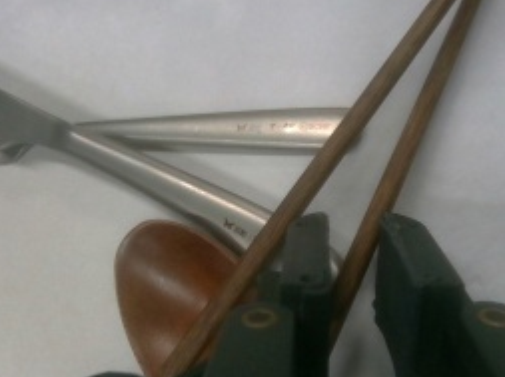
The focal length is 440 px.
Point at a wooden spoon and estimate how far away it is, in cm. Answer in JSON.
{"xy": [164, 286], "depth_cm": 11.7}
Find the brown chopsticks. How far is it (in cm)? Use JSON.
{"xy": [350, 124], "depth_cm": 9.7}
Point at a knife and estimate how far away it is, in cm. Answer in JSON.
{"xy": [90, 144], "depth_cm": 14.4}
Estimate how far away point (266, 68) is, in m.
0.141
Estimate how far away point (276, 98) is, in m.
0.138
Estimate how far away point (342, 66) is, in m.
0.133
